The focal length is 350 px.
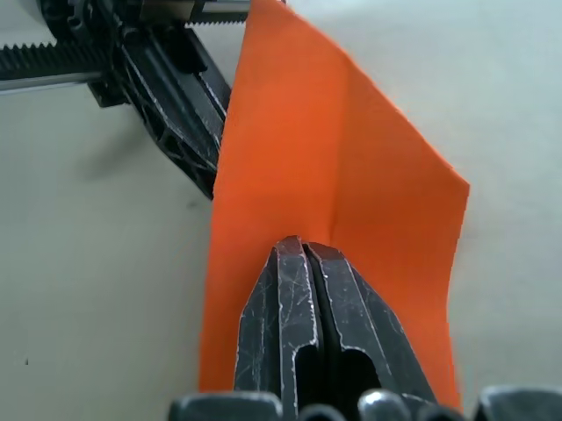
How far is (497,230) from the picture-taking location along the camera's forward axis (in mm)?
117

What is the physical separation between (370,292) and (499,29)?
16.5cm

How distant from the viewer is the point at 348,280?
0.071 m

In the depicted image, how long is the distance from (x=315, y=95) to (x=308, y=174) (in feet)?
0.092

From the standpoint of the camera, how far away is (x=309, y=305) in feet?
0.210

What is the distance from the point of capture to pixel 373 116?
4.70 inches

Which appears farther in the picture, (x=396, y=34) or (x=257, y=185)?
(x=396, y=34)

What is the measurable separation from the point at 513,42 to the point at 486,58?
0.017 meters

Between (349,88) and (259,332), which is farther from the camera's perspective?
(349,88)

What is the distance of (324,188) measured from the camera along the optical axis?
0.378 ft

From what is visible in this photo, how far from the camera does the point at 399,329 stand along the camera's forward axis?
63mm

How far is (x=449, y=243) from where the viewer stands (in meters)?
0.112

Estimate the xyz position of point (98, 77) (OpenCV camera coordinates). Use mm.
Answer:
(-70, -50, 129)

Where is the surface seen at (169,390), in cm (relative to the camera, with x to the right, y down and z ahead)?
(-3.3, 5.4, 10.0)

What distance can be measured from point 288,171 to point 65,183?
0.104 metres

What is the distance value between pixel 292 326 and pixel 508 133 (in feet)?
0.418

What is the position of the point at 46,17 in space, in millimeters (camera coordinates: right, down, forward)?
(-82, -66, 118)

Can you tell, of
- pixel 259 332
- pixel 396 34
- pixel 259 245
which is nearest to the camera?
pixel 259 332

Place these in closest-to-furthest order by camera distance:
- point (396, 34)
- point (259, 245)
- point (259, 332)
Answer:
point (259, 332) → point (259, 245) → point (396, 34)

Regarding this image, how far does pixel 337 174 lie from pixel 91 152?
0.113m

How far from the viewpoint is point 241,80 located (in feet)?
0.367

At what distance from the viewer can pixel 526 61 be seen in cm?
15.4
